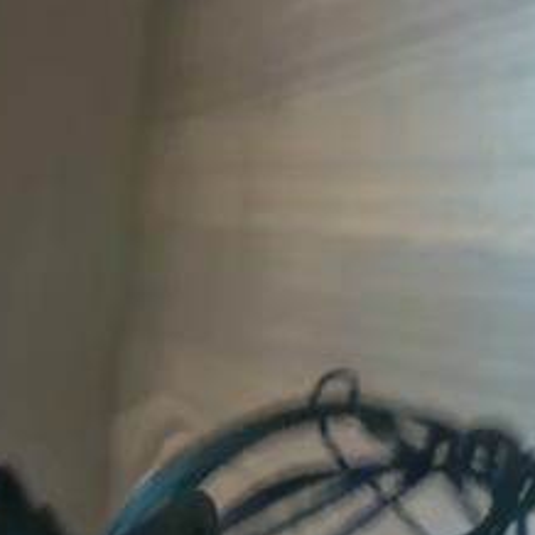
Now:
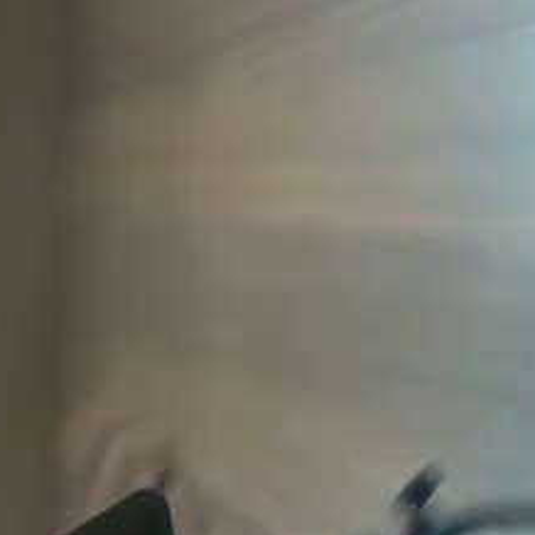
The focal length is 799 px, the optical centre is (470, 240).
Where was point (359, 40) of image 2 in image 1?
[443, 71]
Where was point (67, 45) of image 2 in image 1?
[152, 64]
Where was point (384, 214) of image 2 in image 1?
[455, 230]
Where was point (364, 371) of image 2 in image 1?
[424, 377]
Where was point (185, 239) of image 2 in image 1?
[254, 248]
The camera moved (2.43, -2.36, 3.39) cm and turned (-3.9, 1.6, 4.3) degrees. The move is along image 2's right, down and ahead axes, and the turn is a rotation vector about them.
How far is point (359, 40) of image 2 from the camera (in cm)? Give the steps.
Same point in image 1: (443, 71)
Lens distortion: small
Corrected for the turn = (443, 71) rotated by (3.9, -1.6, -4.3) degrees = (405, 16)
Shift in x = 405 − 359 = 46 px
Pixels from centre = 405 − 470 = -65 px
Depth = (focal length × move right − pixels from centre × move ahead) / shift = (799 × 2.43 − (-65) × 3.39) / 46 = (1941.57 − (-220.35)) / 46 = 2161.92 / 46 = 47.0 cm
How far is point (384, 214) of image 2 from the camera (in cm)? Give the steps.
Same point in image 1: (455, 230)
Lens distortion: small
Corrected for the turn = (455, 230) rotated by (3.9, -1.6, -4.3) degrees = (430, 177)
Shift in x = 430 − 384 = 46 px
Pixels from centre = 430 − 470 = -40 px
Depth = (focal length × move right − pixels from centre × move ahead) / shift = (799 × 2.43 − (-40) × 3.39) / 46 = (1941.57 − (-135.6)) / 46 = 2077.17 / 46 = 45.2 cm
